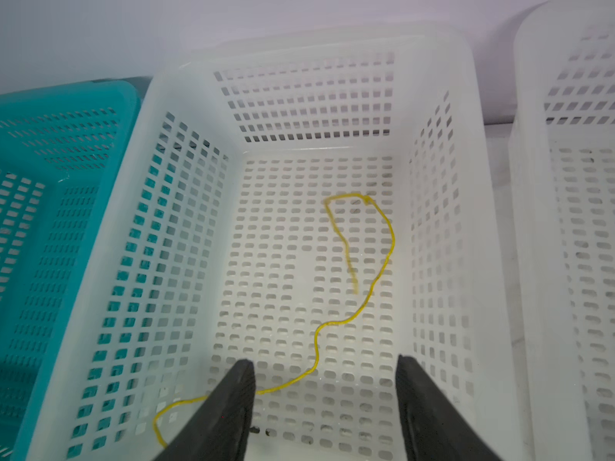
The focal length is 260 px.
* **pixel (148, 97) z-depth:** 23 centimetres
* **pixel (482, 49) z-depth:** 20 centimetres
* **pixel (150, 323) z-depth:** 22 centimetres
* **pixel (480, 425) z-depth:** 12 centimetres
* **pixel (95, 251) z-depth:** 19 centimetres
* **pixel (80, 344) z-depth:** 18 centimetres
